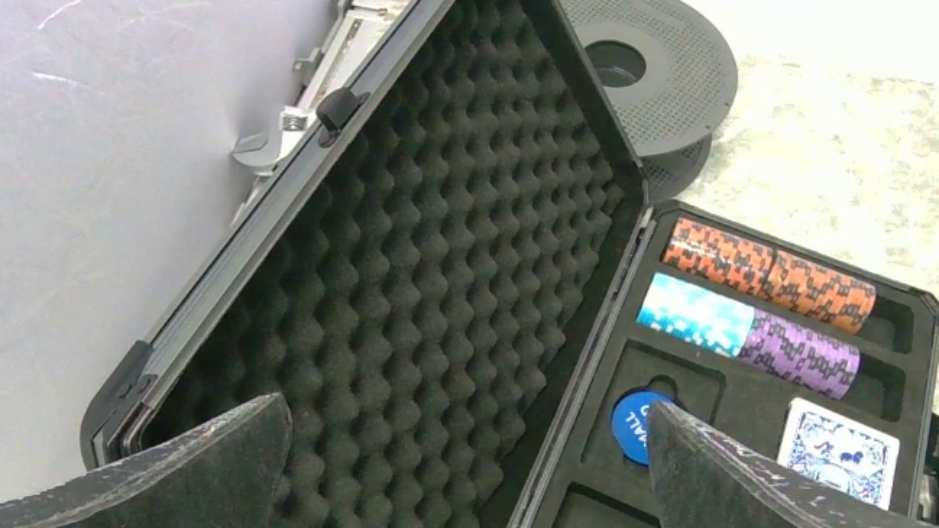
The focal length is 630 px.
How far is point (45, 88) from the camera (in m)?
0.338
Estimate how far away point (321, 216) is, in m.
0.274
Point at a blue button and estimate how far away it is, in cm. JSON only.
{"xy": [630, 414], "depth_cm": 40.3}
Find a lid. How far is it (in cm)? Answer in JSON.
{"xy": [404, 313], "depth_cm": 31.6}
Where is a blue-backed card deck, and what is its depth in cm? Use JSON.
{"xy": [835, 450], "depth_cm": 36.9}
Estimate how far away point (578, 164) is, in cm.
42.1
